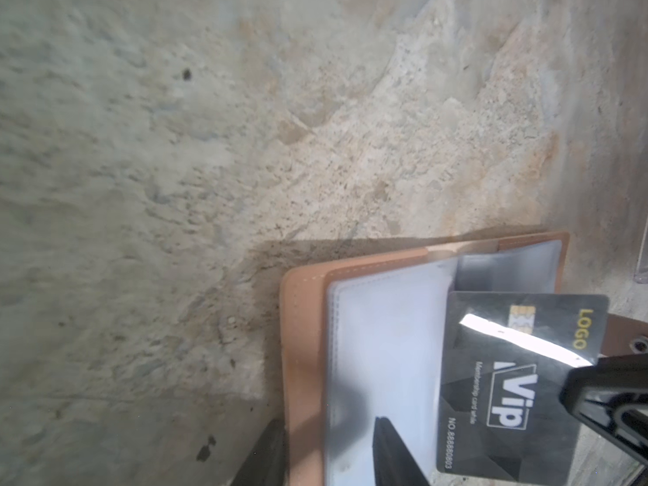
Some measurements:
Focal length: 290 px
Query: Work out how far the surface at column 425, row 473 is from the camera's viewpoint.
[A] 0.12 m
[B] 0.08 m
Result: A
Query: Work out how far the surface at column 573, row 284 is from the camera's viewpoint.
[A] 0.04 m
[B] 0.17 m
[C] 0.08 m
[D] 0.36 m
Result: B
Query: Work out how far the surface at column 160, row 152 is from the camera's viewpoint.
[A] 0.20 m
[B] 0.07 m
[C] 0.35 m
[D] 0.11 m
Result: B
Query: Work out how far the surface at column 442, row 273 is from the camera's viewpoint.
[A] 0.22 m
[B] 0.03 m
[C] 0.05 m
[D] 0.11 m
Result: D
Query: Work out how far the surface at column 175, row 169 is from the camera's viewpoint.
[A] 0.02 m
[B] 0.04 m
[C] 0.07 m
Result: C
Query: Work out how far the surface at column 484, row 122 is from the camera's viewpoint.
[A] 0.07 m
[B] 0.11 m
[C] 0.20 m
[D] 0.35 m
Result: B
